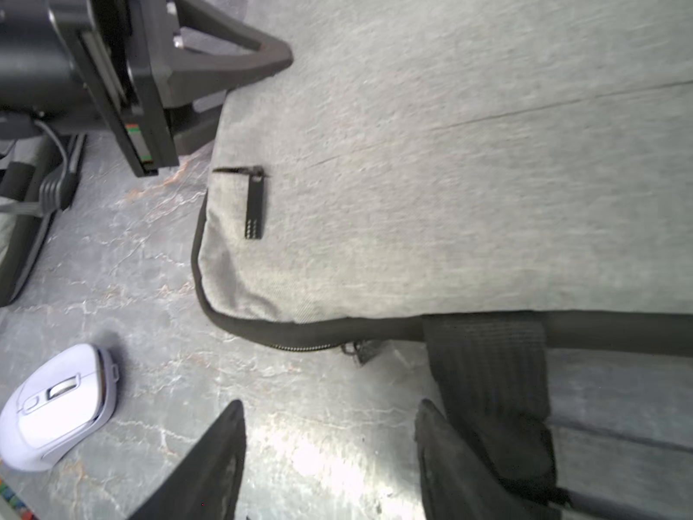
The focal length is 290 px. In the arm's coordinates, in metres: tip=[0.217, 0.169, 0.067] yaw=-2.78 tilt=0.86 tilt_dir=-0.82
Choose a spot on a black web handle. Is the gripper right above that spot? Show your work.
Black web handle: pixel (490, 359)
Going straight down, the gripper lands at: (372, 401)
Error right in the image ≈ 0.052 m
Error up in the image ≈ 0.019 m
Image right, in the arm's axes = (cos(yaw), sin(yaw)) = (cos(-2.78), sin(-2.78)) = (-0.935, -0.354)
Image up, in the arm's axes = (-sin(yaw), cos(yaw)) = (0.354, -0.935)
Move = error right × image right + error up × image up = 0.052 × (-0.935, -0.354) + 0.019 × (0.354, -0.935) = (-0.042, -0.036) m
New position = tip + move = (0.217, 0.169) + (-0.042, -0.036) = (0.175, 0.133) m
Distance to move = √((-0.042)² + (-0.036)²) = 0.055 m
Lined up (within 0.02 m)? 0.055 ≥ 0.02, so no
